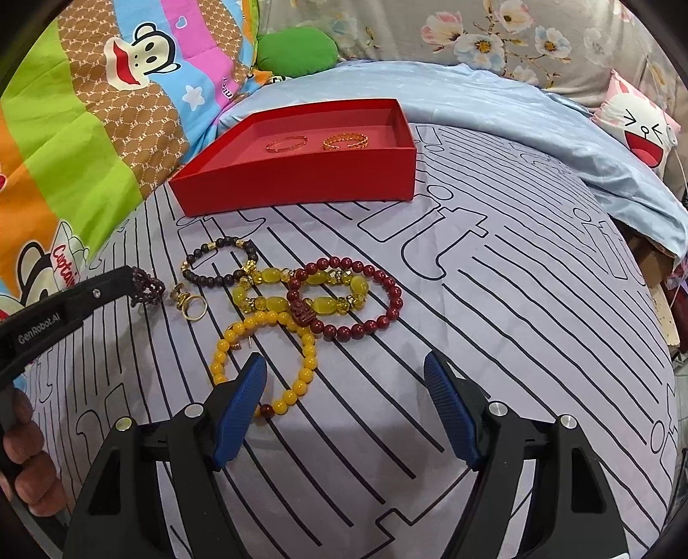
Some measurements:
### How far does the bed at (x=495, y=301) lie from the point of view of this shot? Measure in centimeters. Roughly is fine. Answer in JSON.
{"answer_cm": 15}

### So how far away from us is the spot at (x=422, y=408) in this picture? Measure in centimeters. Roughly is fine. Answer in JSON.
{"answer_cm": 12}

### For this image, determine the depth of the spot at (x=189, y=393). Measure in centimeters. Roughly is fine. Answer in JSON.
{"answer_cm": 13}

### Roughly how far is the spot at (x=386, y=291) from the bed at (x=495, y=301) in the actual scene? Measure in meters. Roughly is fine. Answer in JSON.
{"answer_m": 0.07}

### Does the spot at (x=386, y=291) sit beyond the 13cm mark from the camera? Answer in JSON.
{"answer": true}

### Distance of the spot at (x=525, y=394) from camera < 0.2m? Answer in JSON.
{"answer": true}

